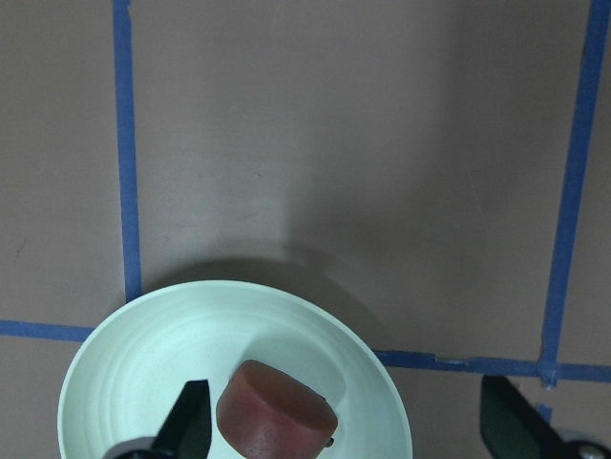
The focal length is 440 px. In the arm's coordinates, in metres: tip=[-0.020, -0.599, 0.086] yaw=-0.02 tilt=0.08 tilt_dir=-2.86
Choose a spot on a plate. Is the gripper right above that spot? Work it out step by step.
Plate: pixel (194, 330)
Spot straight below the gripper: (343, 327)
Offset right in the picture ≈ -0.087 m
Offset up in the picture ≈ -0.011 m
Picture right, in the arm's axes = (cos(yaw), sin(yaw)) = (cos(-0.02), sin(-0.02)) = (1.000, -0.020)
Picture up, in the arm's axes = (-sin(yaw), cos(yaw)) = (0.020, 1.000)
Move = offset right * picture right + offset up * picture up = -0.087 * (1.000, -0.020) + (-0.011) * (0.020, 1.000) = (-0.087, -0.009) m
New position = tip + move = (-0.020, -0.599) + (-0.087, -0.009) = (-0.107, -0.608) m
Length of the move = sqrt((-0.087)^2 + (-0.009)^2) = 0.087 m
Lined up (within 0.02 m)? 0.087 >= 0.02, so no
